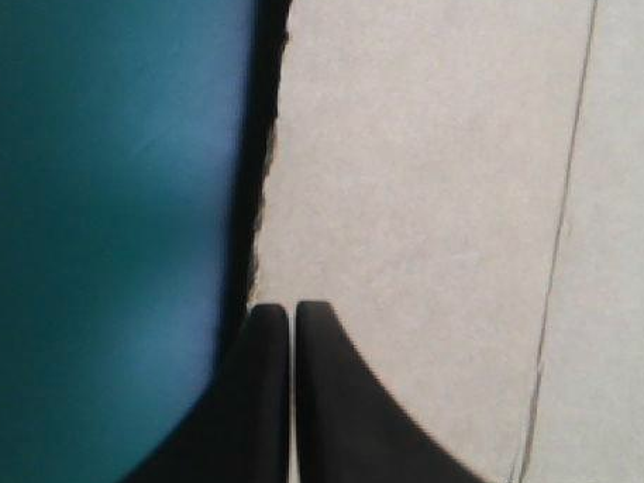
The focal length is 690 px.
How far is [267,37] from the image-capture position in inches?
7.02

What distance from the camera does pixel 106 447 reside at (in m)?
0.189

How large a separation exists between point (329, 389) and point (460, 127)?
129 mm

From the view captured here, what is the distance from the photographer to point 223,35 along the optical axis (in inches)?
6.88

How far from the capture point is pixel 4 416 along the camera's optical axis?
17.9 cm

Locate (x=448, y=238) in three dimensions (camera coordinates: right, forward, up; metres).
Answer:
(0.037, 0.208, 0.001)

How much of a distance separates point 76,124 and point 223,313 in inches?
2.49

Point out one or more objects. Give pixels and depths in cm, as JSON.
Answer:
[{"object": "teal-green cover", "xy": [27, 179], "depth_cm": 16.8}]

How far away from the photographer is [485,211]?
209 mm

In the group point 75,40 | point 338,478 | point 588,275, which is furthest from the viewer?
point 588,275

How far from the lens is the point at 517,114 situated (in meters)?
0.206

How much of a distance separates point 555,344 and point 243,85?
128 millimetres

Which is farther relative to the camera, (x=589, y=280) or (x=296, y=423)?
(x=589, y=280)

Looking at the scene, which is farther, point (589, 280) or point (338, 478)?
point (589, 280)

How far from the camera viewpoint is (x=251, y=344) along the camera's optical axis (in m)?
0.100

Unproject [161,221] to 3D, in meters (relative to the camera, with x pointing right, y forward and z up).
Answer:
(-0.042, 0.180, 0.005)

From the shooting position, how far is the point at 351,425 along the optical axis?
3.21 inches

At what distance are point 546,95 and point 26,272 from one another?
153mm
